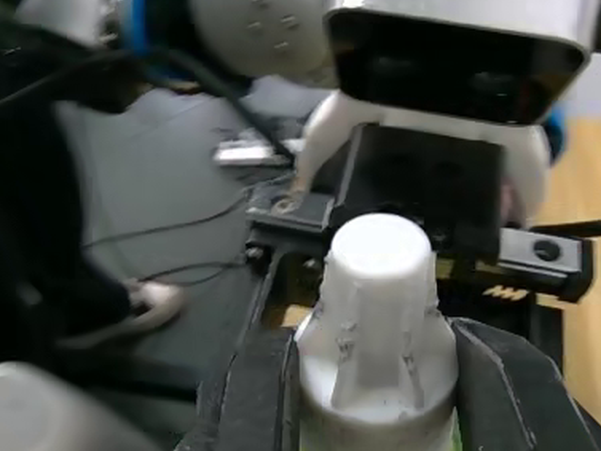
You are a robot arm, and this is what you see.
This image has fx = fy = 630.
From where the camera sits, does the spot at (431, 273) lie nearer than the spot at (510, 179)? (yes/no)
Yes.

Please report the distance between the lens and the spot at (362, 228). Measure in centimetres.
8.8 centimetres.

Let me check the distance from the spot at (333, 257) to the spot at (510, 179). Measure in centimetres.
8.6 centimetres.

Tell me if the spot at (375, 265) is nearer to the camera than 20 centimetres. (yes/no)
Yes.

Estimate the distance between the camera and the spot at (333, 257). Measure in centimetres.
8.4 centimetres.

